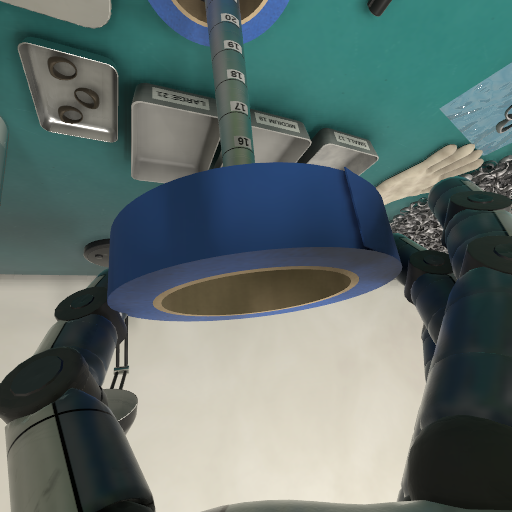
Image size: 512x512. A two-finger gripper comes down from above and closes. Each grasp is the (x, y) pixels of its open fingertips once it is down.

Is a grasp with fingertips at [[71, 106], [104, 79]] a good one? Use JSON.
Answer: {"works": false, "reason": "blocked"}

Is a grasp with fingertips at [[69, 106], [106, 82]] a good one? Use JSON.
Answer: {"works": false, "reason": "blocked"}

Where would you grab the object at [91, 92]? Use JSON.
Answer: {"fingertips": [[61, 86], [111, 102]]}

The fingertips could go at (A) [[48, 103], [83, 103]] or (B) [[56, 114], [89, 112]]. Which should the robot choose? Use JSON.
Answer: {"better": "B", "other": "slips"}

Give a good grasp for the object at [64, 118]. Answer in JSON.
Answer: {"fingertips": [[54, 110], [88, 112]]}

